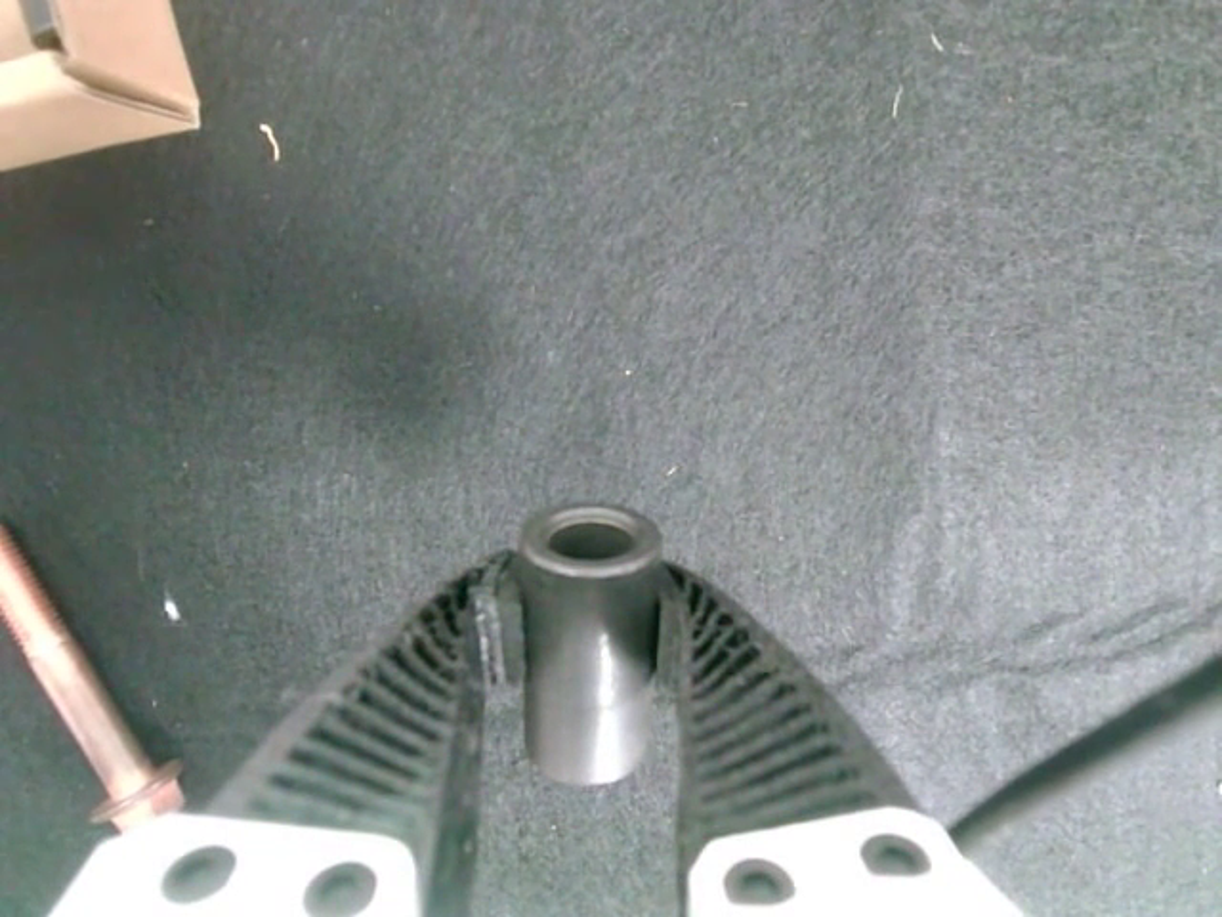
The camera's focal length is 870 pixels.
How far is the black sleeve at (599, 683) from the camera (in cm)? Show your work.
Actual size ≈ 4.1 cm
Edges: (586, 506), (607, 782)
Apparent size = √((607 - 586)² + (782 - 506)²) = 277 px
Depth = focal length · actual size / apparent size = 870 · 4.1 / 277 = 12.9 cm
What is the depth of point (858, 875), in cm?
7.4
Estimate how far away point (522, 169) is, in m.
0.183
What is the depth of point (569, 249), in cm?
18.5
